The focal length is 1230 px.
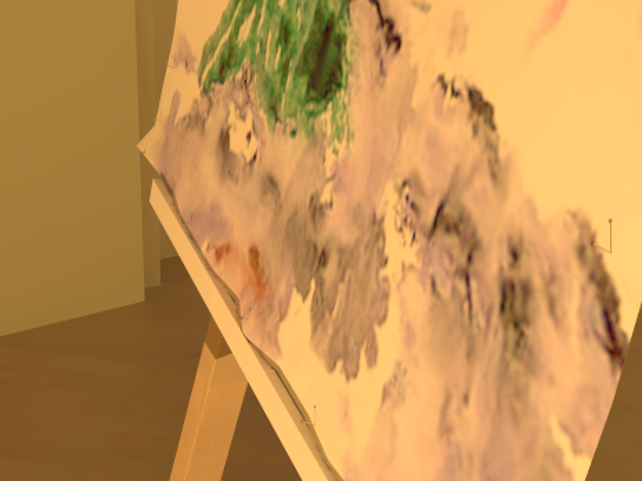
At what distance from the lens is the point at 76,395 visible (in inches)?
98.2

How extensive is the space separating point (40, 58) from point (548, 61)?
194 cm

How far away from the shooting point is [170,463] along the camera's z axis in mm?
2280

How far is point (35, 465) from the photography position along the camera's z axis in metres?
2.27

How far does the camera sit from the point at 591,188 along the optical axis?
2.27ft

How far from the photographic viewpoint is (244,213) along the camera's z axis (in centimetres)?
126

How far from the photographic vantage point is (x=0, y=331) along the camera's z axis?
271 cm

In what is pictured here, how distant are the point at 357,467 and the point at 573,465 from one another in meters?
0.28

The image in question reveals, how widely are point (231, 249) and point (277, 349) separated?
19 centimetres

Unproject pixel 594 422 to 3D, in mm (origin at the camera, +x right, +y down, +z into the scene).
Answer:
(151, 101, 667)

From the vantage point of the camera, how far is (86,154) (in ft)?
8.77

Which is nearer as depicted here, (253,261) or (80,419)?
(253,261)

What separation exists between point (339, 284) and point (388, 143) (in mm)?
131

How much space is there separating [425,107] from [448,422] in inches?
9.3

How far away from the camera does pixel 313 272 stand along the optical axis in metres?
1.07

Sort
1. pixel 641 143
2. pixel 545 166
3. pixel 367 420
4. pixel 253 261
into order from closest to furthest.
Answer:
1. pixel 641 143
2. pixel 545 166
3. pixel 367 420
4. pixel 253 261

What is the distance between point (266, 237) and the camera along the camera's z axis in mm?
1188

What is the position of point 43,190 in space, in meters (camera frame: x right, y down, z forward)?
(-0.58, -0.11, 2.65)

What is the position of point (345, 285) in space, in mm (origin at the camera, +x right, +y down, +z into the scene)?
(20, 37, 1003)

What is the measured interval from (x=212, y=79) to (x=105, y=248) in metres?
1.43

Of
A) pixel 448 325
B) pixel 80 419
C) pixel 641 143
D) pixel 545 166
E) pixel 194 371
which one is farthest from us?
pixel 194 371

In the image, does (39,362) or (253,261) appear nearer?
(253,261)

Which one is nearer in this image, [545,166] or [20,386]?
[545,166]
